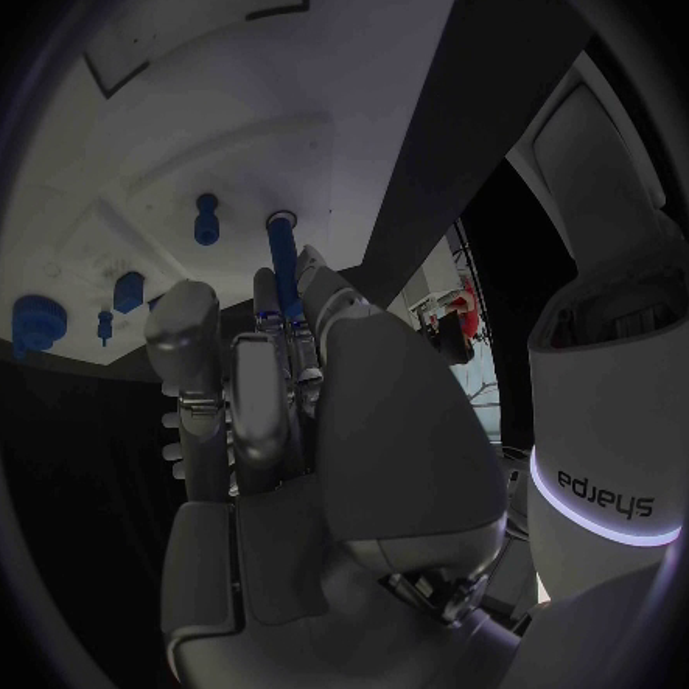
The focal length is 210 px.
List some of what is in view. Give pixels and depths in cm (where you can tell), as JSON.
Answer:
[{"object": "board", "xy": [178, 114]}, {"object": "long blue peg", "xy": [279, 255], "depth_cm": 12.6}]

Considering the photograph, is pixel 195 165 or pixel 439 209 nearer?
pixel 195 165

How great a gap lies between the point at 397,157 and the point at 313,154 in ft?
0.199

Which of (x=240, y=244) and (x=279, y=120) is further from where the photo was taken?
(x=240, y=244)

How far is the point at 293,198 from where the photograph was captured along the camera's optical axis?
117mm

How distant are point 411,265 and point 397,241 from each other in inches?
3.68

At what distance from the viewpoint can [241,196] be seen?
3.93 inches

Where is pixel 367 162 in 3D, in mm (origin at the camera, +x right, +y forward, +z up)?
(15, 116, 94)

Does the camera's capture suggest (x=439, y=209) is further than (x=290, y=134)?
Yes

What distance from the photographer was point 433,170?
137mm

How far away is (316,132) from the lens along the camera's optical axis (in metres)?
0.084

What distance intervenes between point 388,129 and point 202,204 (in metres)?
0.109

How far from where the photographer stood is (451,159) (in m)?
0.129

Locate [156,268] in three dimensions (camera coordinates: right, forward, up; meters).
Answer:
(-0.136, 0.111, 0.045)

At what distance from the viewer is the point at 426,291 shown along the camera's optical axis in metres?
1.539

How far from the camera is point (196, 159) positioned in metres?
0.068

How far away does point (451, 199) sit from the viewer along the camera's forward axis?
0.180m
